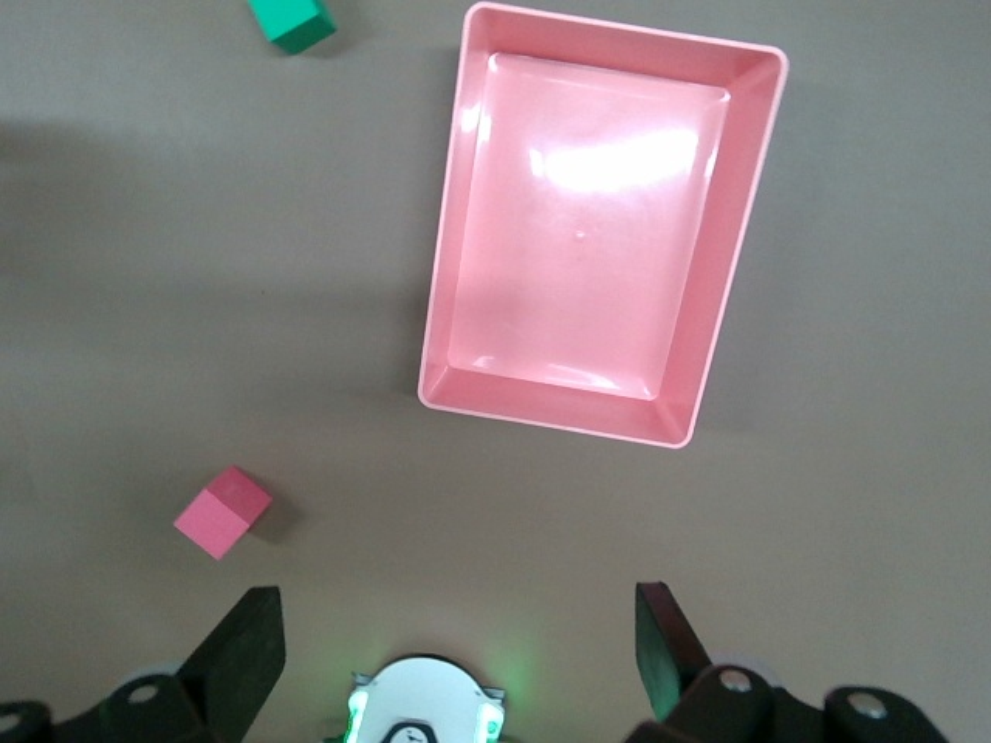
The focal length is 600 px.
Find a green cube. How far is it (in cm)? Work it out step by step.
Pixel: (294, 23)
Opposite edges: (260, 27), (335, 27)
Span in the image = 335 - 260 = 75 px
Actual span ≈ 6.2 cm
Distance from the camera = focal length · actual span / span in the image = 600 · 6.2 / 75 = 49.6 cm
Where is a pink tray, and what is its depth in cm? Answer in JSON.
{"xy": [610, 140], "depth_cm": 54.9}
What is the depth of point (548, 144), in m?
0.555
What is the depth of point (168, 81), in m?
0.559
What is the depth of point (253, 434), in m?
0.658
